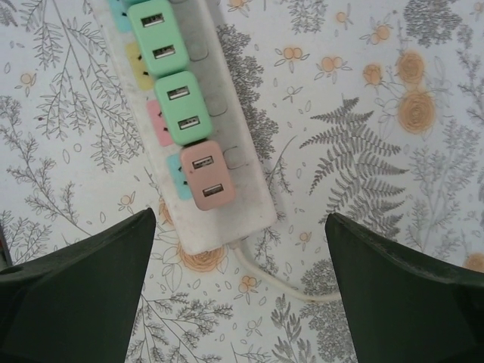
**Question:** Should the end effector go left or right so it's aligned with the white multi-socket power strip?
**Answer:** Left

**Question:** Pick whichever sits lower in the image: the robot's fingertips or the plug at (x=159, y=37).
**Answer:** The robot's fingertips

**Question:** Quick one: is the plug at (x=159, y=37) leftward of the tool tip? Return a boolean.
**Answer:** True

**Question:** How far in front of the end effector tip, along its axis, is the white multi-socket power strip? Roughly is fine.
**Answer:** Approx. 35 mm

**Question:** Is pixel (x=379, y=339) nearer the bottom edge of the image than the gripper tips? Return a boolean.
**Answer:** True

